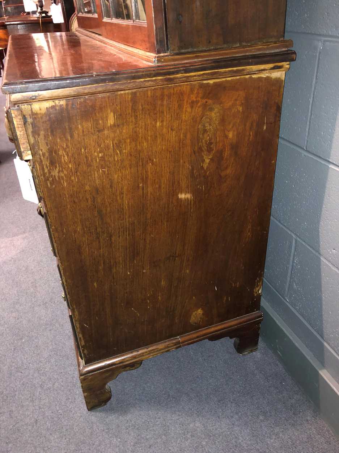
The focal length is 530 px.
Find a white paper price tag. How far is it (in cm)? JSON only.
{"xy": [25, 180], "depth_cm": 108.0}
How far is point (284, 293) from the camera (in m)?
1.048
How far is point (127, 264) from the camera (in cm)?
87.1
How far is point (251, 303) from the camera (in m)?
1.019
